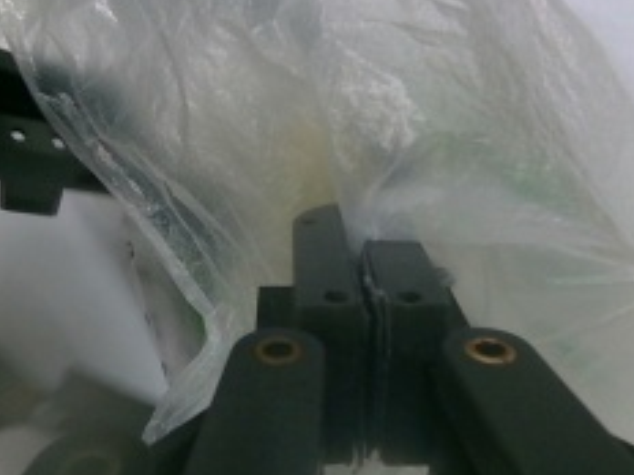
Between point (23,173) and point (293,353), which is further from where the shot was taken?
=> Point (23,173).
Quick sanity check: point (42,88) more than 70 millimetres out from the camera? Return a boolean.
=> True
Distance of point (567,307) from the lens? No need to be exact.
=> 198 millimetres.
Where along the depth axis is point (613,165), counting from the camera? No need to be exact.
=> 232 millimetres.
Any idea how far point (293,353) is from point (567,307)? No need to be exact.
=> 153 millimetres.
